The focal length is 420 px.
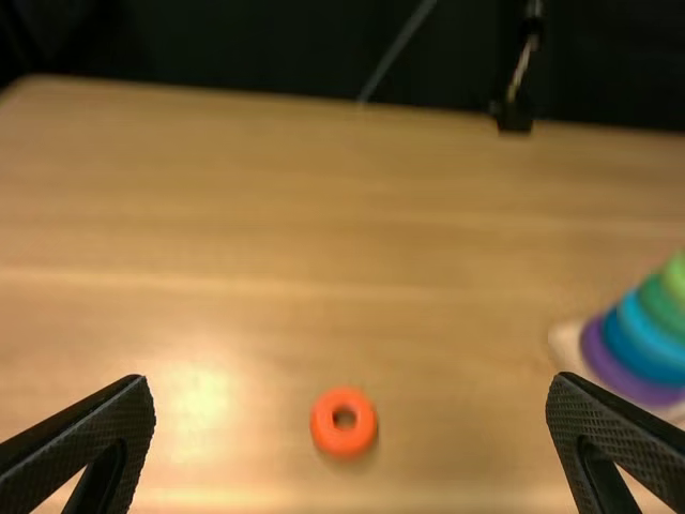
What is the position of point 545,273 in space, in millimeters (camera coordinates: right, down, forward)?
(195, 18, 408)

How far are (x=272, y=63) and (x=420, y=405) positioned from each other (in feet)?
1.691

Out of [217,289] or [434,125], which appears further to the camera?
[434,125]

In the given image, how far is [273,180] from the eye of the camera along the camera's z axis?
46.5 cm

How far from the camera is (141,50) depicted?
58.6cm

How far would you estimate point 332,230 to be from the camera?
1.374 feet

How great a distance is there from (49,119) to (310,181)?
0.332m

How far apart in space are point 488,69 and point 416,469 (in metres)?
0.587

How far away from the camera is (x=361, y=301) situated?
36.0 cm

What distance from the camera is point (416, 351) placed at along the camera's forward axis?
1.086 ft

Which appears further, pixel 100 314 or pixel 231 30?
pixel 231 30

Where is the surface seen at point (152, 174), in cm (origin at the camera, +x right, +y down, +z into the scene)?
(-21.0, -8.8, 45.2)

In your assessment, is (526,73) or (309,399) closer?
(309,399)

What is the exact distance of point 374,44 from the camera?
59.6 cm

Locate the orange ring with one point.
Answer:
[343, 423]

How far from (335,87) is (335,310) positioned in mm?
412

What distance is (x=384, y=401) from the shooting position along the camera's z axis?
0.299 meters

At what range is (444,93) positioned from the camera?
25.78 inches
